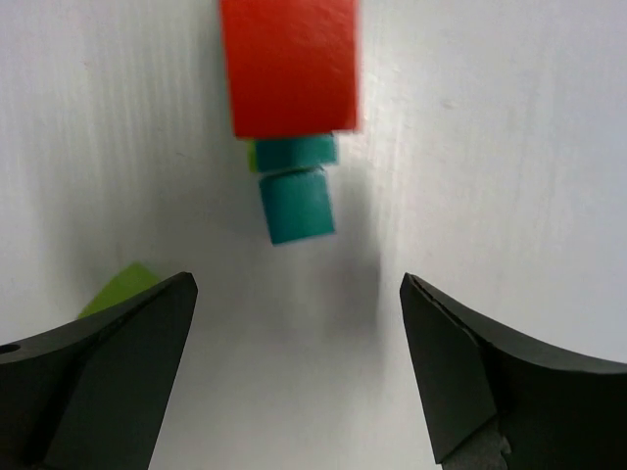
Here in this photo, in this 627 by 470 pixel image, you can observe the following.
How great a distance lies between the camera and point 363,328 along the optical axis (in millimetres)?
182

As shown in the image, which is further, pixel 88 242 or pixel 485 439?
pixel 88 242

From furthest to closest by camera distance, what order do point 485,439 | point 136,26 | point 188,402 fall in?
point 188,402, point 136,26, point 485,439

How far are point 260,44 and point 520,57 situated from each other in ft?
0.457

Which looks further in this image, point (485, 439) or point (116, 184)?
point (116, 184)

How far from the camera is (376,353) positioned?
0.610ft

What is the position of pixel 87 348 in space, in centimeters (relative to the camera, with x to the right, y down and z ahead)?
(-4.8, 2.3, 8.1)

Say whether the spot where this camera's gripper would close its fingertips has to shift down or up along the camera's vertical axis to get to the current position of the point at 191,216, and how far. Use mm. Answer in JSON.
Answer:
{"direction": "up", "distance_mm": 27}

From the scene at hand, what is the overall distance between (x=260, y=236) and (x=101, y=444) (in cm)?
9.8

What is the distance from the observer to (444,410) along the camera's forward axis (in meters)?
0.103

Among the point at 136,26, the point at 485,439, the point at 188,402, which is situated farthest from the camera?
the point at 188,402

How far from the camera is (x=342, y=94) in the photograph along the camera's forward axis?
70mm

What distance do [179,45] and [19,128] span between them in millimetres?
72

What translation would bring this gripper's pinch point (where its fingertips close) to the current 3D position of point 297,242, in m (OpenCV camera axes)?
(-0.001, -0.016, 0.021)

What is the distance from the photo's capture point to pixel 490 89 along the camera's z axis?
161mm

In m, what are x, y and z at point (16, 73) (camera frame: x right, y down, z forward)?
(-0.115, -0.064, 0.146)

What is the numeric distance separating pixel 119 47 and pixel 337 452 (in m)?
0.211

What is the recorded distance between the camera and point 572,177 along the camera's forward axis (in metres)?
0.172

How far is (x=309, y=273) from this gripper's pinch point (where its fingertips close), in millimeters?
25

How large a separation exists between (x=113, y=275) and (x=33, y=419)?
0.363 feet

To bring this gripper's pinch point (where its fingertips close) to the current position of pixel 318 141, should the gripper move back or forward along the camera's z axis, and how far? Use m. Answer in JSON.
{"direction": "back", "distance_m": 0.038}

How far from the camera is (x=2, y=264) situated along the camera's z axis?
163 mm

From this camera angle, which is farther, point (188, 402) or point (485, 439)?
point (188, 402)

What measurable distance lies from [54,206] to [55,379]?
0.114 meters

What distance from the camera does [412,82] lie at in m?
0.158

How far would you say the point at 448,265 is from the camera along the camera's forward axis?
0.178 meters

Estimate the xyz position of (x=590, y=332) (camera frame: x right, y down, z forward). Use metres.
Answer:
(0.140, 0.046, 0.192)
